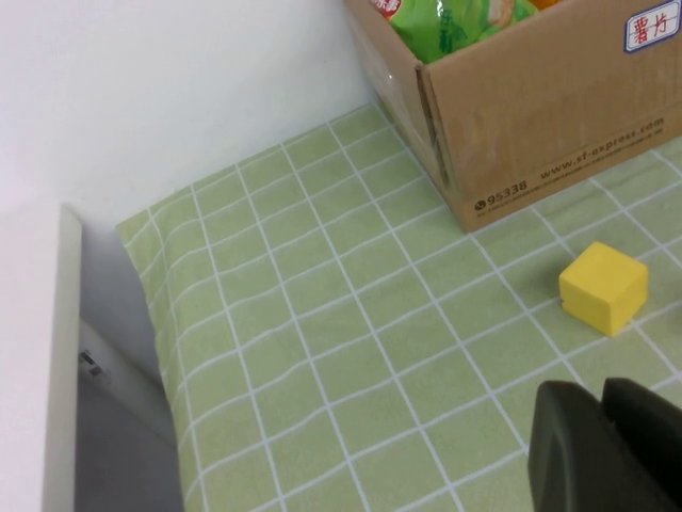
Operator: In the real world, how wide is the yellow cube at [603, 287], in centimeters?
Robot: Best guess: 5 centimeters.
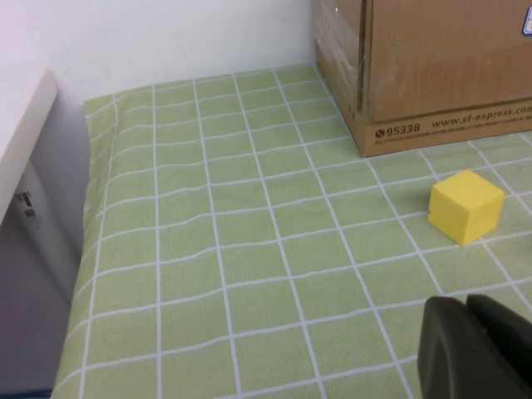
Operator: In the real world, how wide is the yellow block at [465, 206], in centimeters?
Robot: Best guess: 6 centimeters.
